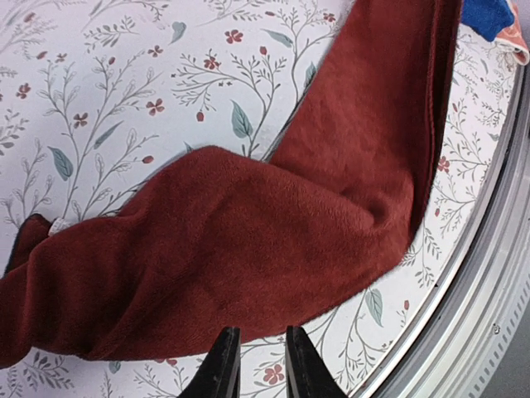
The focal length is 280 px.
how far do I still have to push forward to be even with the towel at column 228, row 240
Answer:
That'd be 8.4 centimeters.
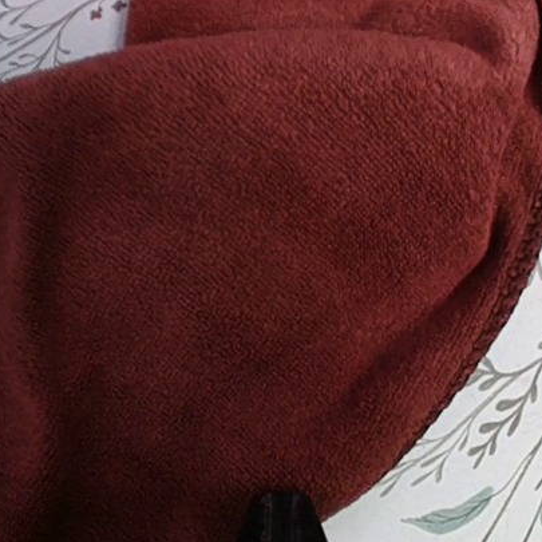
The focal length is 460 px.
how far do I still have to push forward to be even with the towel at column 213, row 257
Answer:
That'd be 2.4 centimeters.
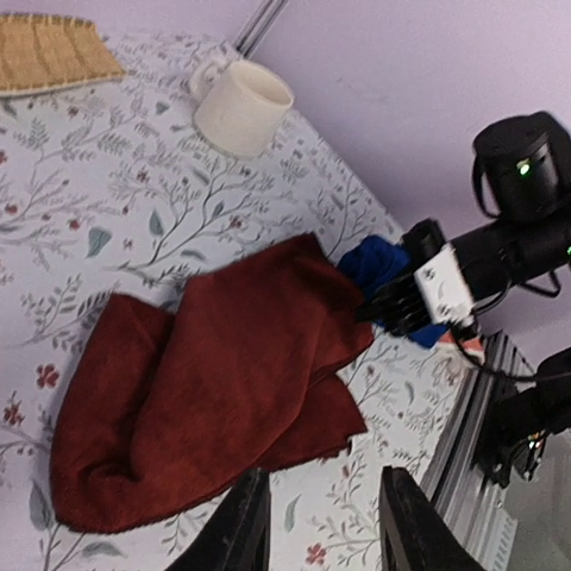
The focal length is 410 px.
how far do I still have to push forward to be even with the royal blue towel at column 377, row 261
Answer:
That'd be 33.3 centimeters.
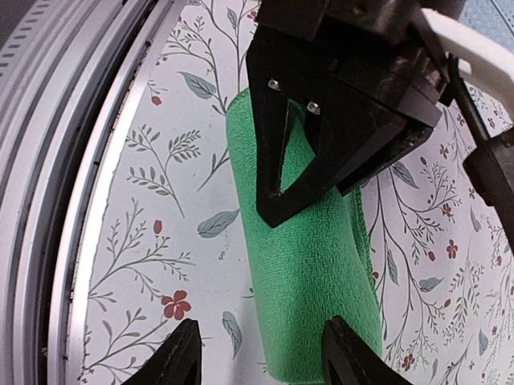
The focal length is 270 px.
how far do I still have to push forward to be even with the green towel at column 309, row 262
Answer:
That'd be 2.4 centimeters.
